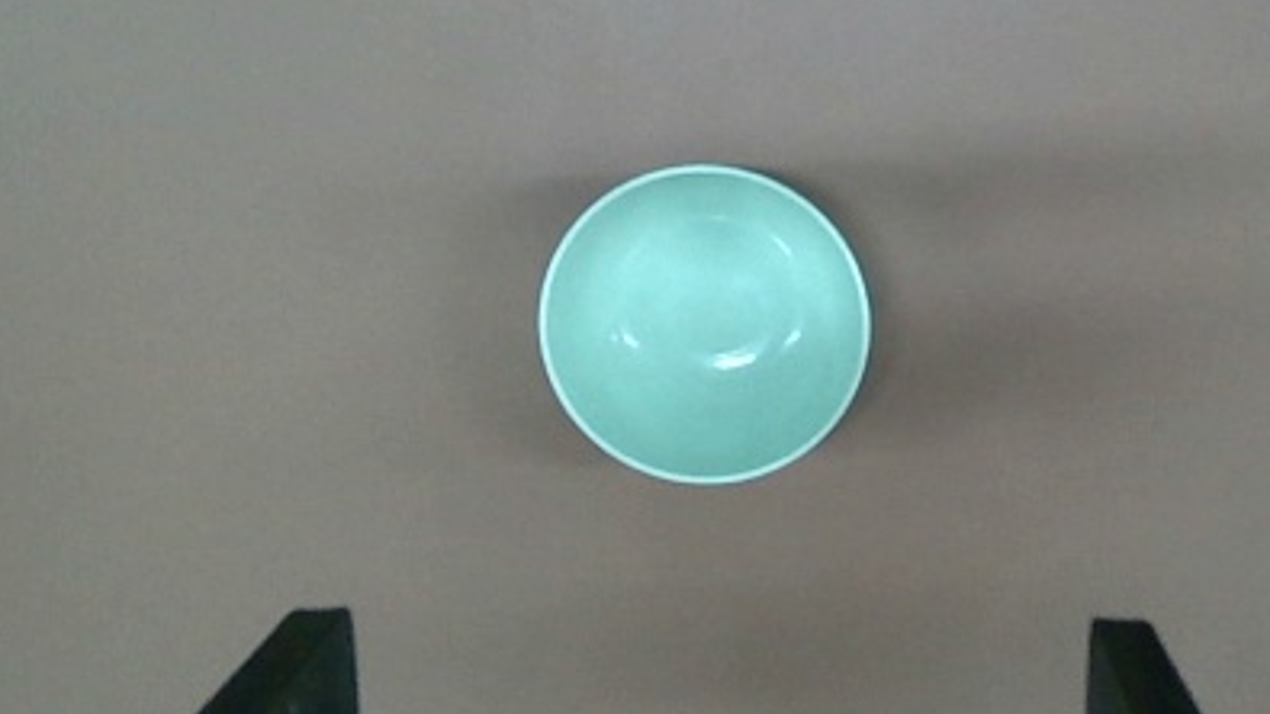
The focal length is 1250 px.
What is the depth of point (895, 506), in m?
0.578
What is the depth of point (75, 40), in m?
0.533
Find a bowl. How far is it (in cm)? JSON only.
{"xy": [702, 323], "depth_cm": 55.2}
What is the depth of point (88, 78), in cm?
53.6
